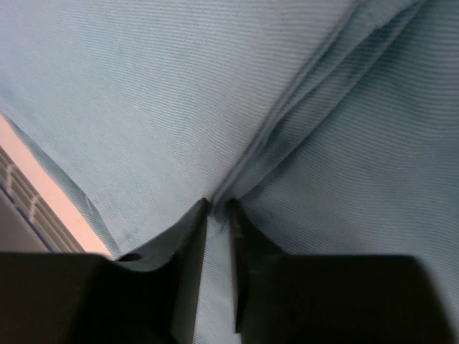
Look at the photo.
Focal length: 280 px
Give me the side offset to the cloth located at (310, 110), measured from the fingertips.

From here, 3.7 cm right.

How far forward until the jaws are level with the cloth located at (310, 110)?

0.7 cm.

